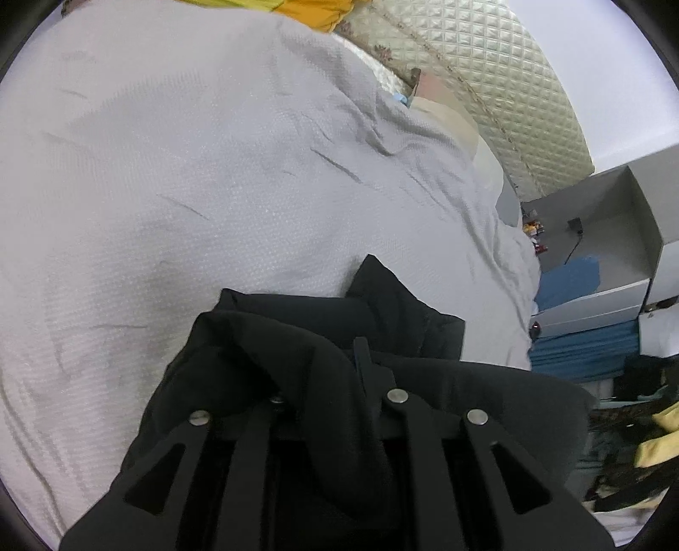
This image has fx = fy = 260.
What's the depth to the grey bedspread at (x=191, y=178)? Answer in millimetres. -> Around 224 millimetres.
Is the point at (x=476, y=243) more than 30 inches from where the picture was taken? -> Nope.
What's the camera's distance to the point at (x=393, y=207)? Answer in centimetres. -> Around 41.1 centimetres.
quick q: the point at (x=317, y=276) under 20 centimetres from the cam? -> Nope.
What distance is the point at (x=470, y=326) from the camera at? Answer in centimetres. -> Around 48.4 centimetres.
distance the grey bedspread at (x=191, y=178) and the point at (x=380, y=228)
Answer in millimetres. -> Around 266 millimetres.
